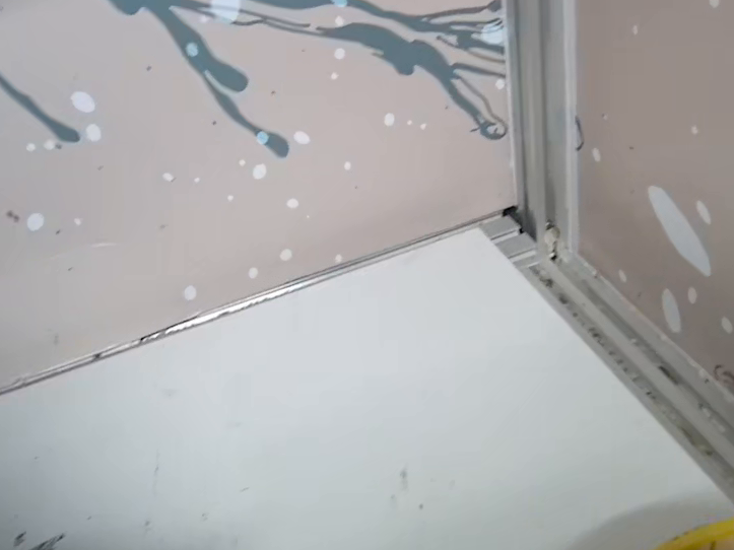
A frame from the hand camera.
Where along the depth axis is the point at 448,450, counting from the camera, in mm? 377 millimetres
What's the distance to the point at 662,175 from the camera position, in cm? 42.5 centimetres
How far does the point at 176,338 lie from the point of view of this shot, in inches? 19.6 inches
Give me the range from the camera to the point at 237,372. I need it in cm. 45.8 centimetres
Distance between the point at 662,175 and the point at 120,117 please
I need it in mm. 359 millimetres
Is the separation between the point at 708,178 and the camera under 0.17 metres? no
